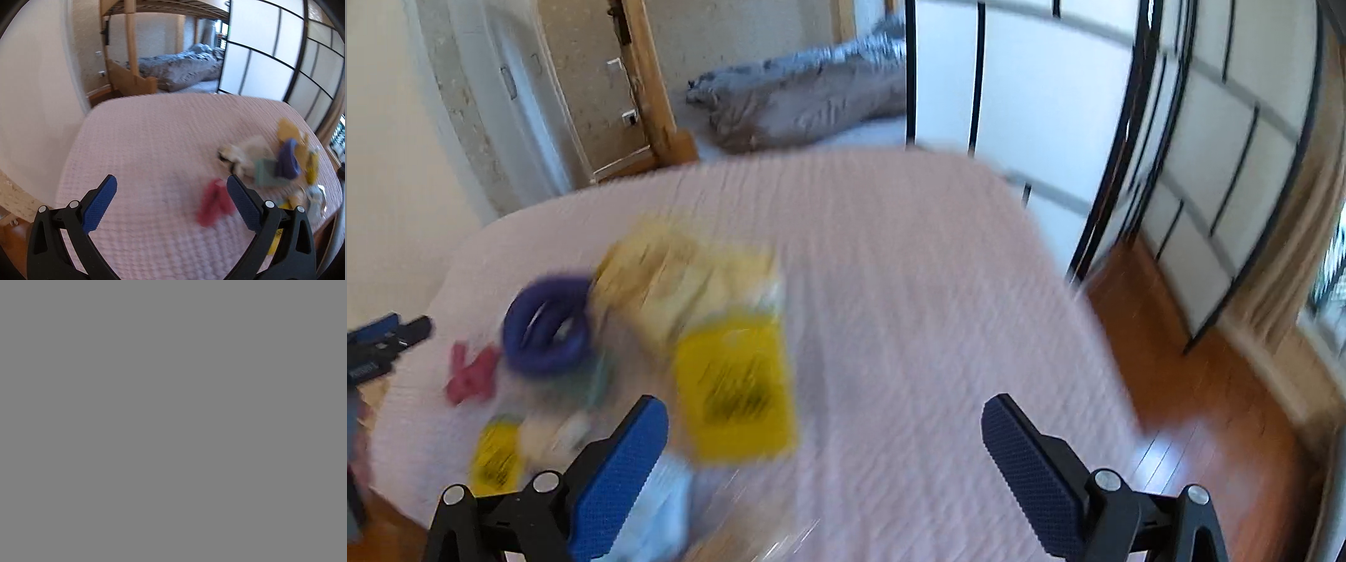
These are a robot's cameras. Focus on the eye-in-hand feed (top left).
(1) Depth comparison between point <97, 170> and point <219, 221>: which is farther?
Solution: Point <97, 170>
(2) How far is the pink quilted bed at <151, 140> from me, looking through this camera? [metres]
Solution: Roughly 0.223 m
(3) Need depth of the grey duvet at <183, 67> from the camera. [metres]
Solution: Roughly 1.433 m
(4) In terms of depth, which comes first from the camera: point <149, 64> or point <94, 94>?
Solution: Point <149, 64>
